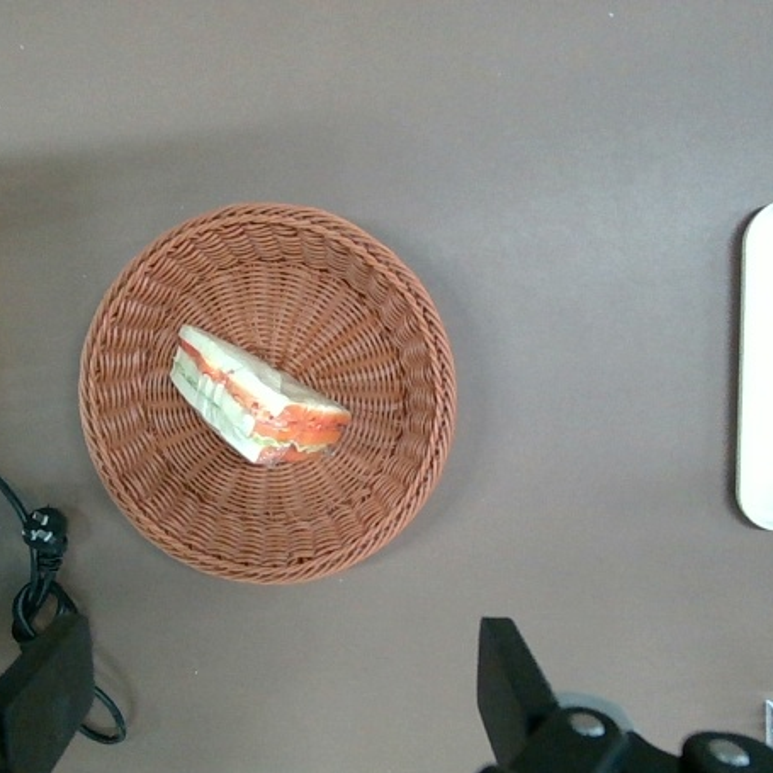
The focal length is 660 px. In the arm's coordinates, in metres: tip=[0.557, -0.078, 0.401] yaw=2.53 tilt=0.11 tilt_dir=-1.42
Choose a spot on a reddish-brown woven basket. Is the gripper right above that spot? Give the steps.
Reddish-brown woven basket: at (291, 284)
Spot straight below the gripper: (358, 439)
Offset right in the image: about -0.052 m
Offset up in the image: about 0.127 m
Image right, in the arm's axes = (cos(yaw), sin(yaw)) = (cos(2.53), sin(2.53)) = (-0.819, 0.574)
Image up, in the arm's axes = (-sin(yaw), cos(yaw)) = (-0.574, -0.819)
Move = offset right * image right + offset up * image up = -0.052 * (-0.819, 0.574) + 0.127 * (-0.574, -0.819) = (-0.030, -0.134) m
Target = tip + move = (0.557, -0.078) + (-0.030, -0.134) = (0.527, -0.212) m
Distance to move = sqrt((-0.030)^2 + (-0.134)^2) = 0.137 m
Lined up (within 0.02 m)? 0.137 >= 0.02, so no
